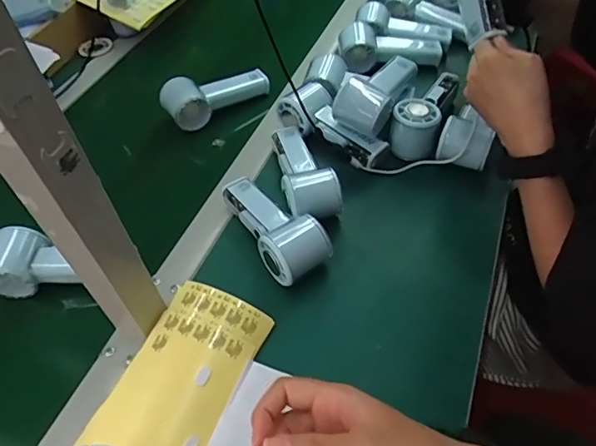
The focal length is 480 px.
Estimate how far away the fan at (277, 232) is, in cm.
52.5
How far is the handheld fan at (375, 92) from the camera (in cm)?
61.4
